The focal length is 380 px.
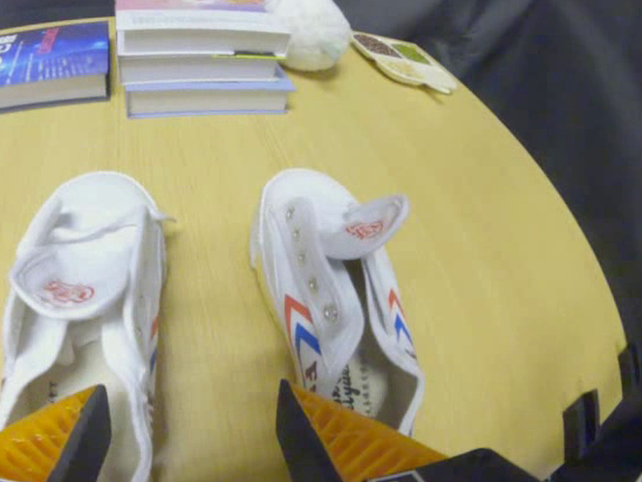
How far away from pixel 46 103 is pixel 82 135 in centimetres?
6.9

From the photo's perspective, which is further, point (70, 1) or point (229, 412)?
point (70, 1)

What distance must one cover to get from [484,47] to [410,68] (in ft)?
1.414

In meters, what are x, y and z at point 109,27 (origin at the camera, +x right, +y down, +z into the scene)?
(-0.262, -0.349, 0.396)

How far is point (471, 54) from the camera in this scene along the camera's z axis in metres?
0.799

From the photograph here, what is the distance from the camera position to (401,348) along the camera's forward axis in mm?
197

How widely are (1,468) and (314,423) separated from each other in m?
0.096

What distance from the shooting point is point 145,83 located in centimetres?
29.8

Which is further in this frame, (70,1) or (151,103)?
(70,1)

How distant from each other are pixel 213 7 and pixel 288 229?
0.977 ft

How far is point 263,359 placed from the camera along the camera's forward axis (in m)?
0.216

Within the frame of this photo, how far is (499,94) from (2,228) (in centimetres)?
112.1

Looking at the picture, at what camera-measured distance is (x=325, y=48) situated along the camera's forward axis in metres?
0.410

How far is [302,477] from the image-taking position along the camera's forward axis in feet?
0.331

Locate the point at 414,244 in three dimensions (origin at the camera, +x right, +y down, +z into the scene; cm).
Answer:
(8.1, 0.3, 32.5)

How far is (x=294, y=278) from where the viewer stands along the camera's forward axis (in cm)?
21.4

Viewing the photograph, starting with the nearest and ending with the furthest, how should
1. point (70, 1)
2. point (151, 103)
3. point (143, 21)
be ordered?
point (143, 21) → point (151, 103) → point (70, 1)

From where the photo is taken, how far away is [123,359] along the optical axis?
13.9 centimetres

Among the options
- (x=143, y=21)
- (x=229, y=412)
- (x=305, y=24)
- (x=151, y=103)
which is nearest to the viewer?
(x=229, y=412)

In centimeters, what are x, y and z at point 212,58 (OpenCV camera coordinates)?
(-8.8, -19.6, 31.0)

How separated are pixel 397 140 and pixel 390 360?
31.6cm

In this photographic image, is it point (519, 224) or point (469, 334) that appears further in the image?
point (519, 224)

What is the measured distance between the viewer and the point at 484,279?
328 mm
